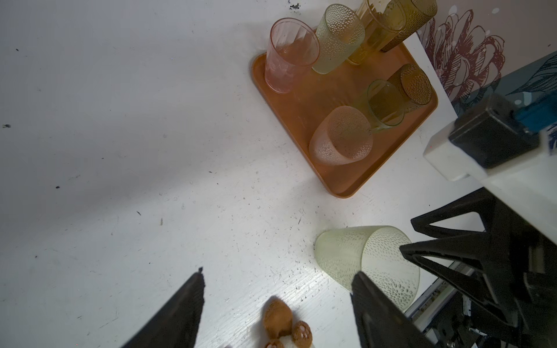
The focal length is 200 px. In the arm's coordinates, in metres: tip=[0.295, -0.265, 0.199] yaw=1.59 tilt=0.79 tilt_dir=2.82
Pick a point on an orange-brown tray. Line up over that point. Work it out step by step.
Orange-brown tray: pixel (300, 108)
Going straight down, the gripper lands at: (231, 246)
Gap right in the picture ≈ 0.106 m
Gap up in the picture ≈ 0.211 m
Picture right, in the arm's axes = (cos(yaw), sin(yaw)) = (cos(1.59), sin(1.59)) = (-0.019, 1.000)
Picture up, in the arm's axes = (-sin(yaw), cos(yaw)) = (-1.000, -0.019)
Move = gap right × picture right + gap up × picture up = 0.106 × (-0.019, 1.000) + 0.211 × (-1.000, -0.019) = (-0.213, 0.102) m
New position = tip + move = (0.295, -0.265) + (-0.213, 0.102) = (0.082, -0.163) m
Length of the move = √((-0.213)² + 0.102²) = 0.236 m
Already lined up (within 0.02 m)? 0.236 ≥ 0.02, so no
